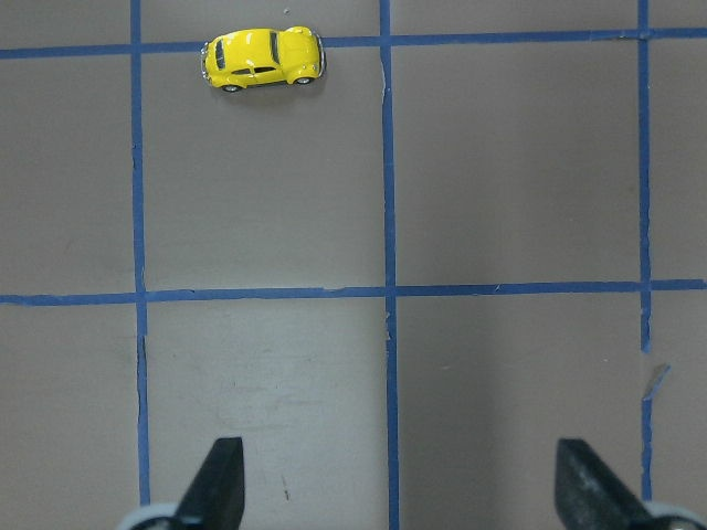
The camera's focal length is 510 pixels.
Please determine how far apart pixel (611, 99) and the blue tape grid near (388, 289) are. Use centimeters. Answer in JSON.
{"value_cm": 27.8}
